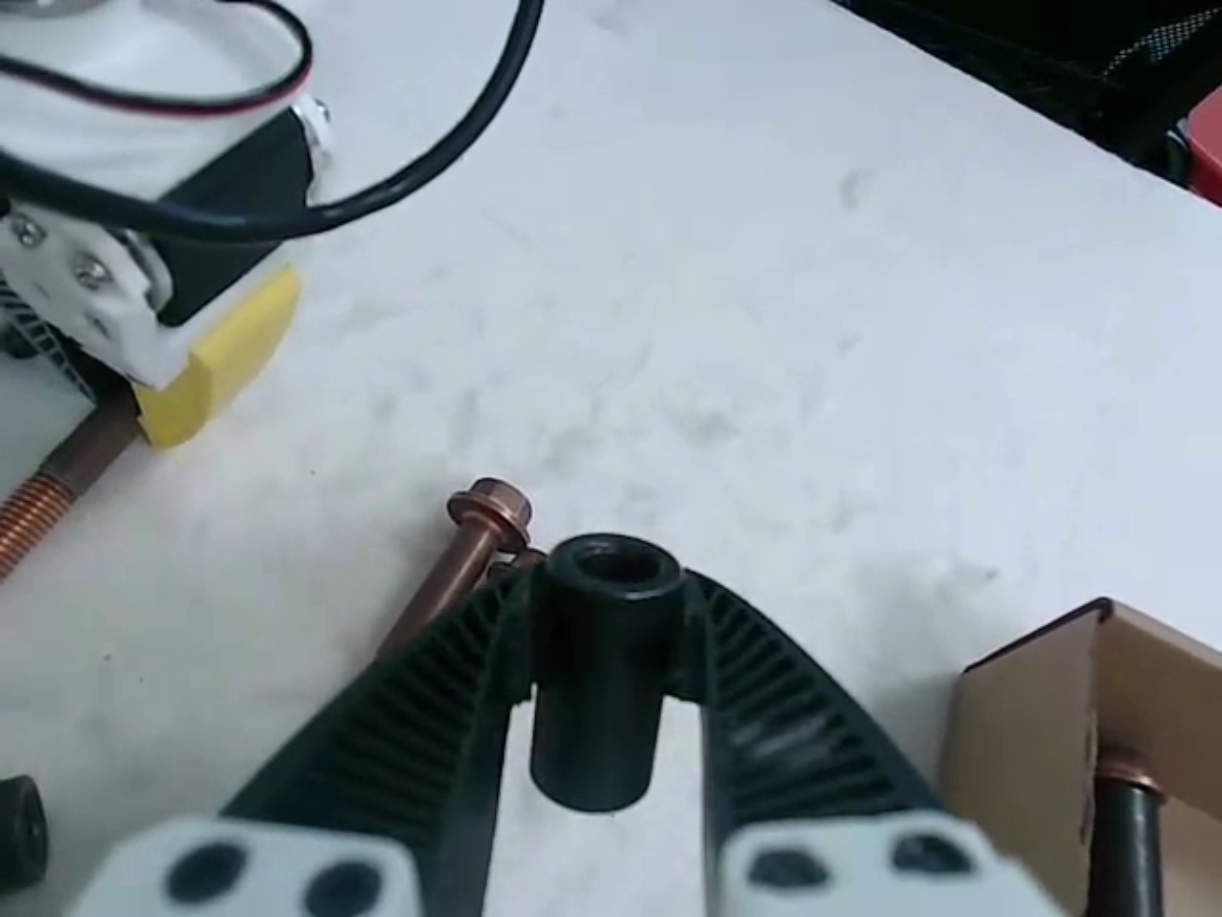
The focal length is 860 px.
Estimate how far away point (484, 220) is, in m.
0.254
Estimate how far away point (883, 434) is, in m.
0.259
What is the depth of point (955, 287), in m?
0.307
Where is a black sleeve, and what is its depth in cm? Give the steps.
Location: (602, 711)
Edge pixels: (610, 811), (619, 536)
Size in pixels = √((619 - 610)² + (811 - 536)²) = 275 px
Physical size ≈ 4.3 cm
Depth = focal length × physical size / size in pixels = 860 × 4.3 / 275 = 13.4 cm
